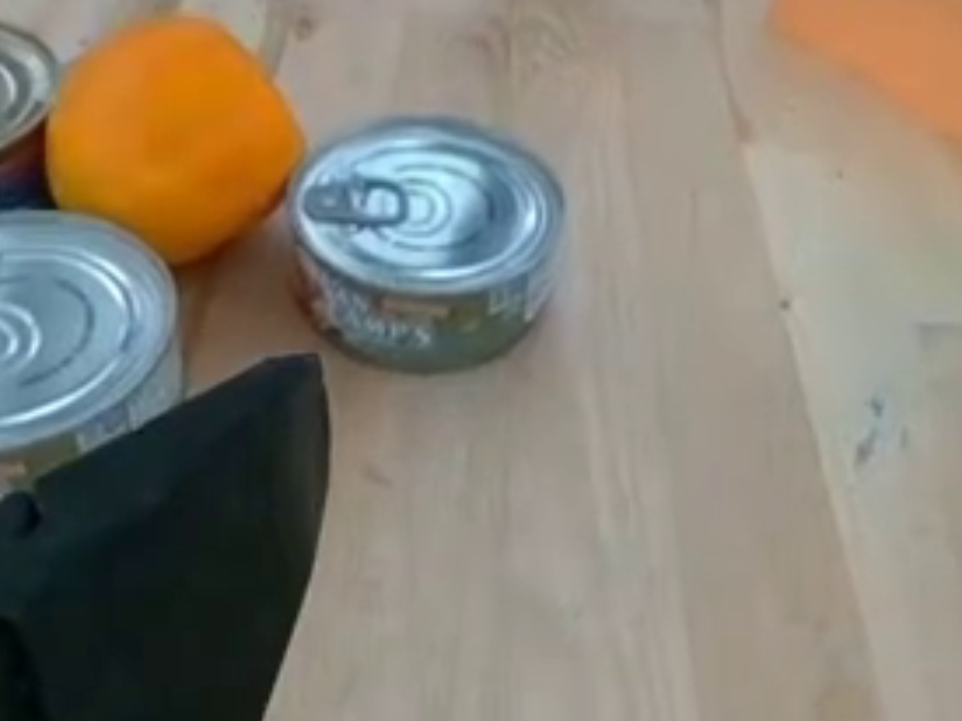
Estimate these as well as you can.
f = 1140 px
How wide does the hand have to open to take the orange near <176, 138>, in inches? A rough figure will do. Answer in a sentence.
Edge to edge, the orange near <176, 138> spans 3 inches.

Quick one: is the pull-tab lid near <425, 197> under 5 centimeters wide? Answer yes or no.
no

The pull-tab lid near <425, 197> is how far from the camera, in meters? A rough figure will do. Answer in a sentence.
The pull-tab lid near <425, 197> sits 0.35 meters from the camera.

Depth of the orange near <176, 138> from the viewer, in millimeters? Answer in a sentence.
The orange near <176, 138> is at a depth of 324 millimeters.

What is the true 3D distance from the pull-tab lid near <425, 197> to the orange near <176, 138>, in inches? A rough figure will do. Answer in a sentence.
The distance from the pull-tab lid near <425, 197> to the orange near <176, 138> is 3 inches.

